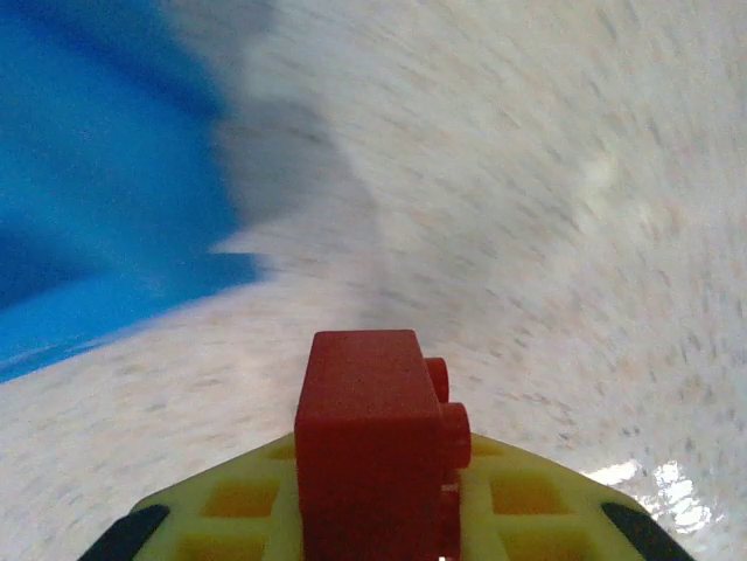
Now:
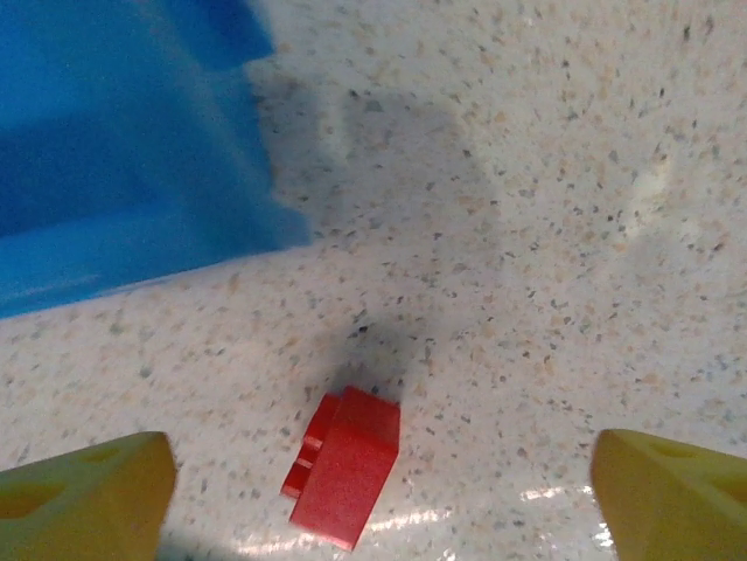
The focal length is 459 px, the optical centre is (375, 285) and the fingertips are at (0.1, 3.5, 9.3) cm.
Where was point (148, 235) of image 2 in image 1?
[118, 292]
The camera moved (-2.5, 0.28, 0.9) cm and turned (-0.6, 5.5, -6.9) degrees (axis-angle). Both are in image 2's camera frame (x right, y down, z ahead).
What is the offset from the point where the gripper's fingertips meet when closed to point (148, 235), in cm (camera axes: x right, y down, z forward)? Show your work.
Match in image 1: (118, 292)
Lens distortion: small
Without the rotation = (118, 292) rotated by (0.6, -5.5, 6.9) degrees = (58, 252)
Parallax in x = 58 − 148 = -90 px
Pixels from centre = 58 − 375 = -317 px
Depth = (focal length × move right − pixels from centre × move ahead) / parallax = (459 × (-2.5) − (-317) × 0.9) / (-90) = (-1147.5 − (-285.3)) / (-90) = -862.2 / (-90) = 9.6 cm
Right of the camera = (x − centre x) × depth / focal length = (148 − 375) × 9.6 / 459 = -4.7 cm
Down from the camera = (y − centre y) × depth / focal length = (235 − 285) × 9.6 / 459 = -1.0 cm
From the fingertips = (right, down, depth) − fingertips = (-4.7, -1.0, 9.6) − (0.1, 3.5, 9.3) = (-4.8, -4.5, 0.3) cm
Would the fingertips close on that exact spot? no
